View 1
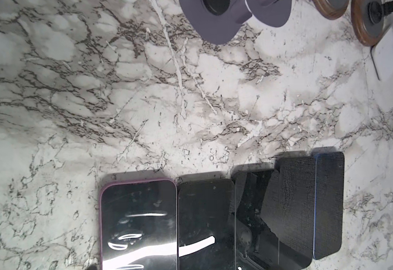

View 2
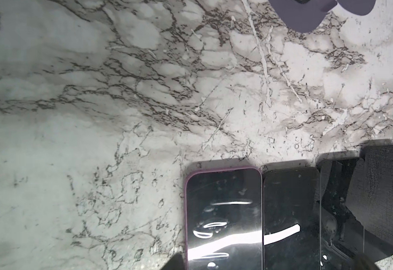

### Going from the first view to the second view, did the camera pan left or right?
left

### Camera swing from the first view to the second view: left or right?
left

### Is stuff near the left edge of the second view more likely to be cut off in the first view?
yes

